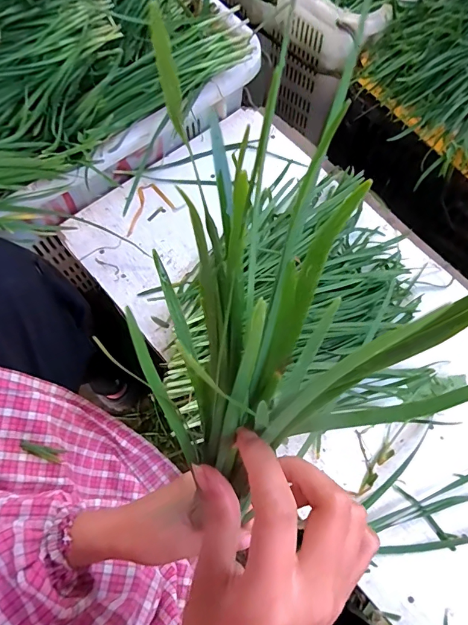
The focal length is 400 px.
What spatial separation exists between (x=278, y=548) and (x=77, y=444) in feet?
1.17

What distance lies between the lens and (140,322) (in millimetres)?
532

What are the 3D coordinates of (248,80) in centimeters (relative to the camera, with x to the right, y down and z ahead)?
(2.3, -34.3, 61.4)

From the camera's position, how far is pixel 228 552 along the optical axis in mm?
165

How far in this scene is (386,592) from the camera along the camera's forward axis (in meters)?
0.42

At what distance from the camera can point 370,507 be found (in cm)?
45.4

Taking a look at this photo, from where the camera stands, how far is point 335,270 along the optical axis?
0.53 metres

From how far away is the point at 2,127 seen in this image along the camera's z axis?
1.812ft

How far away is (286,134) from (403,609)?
0.67 meters

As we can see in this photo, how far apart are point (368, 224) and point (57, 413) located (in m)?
0.48

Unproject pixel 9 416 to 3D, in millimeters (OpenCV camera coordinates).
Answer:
(-203, 97, 373)

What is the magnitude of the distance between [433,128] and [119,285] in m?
0.54

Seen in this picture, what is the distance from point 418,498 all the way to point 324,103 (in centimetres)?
76.5

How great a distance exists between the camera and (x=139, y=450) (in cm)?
48.5

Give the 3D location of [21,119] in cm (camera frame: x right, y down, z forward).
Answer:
(-28.2, -25.3, 55.9)

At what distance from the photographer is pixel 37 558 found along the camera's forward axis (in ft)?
0.84

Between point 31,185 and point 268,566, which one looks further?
point 31,185

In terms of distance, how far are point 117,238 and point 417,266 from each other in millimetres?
423

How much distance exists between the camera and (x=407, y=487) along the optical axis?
18.24 inches
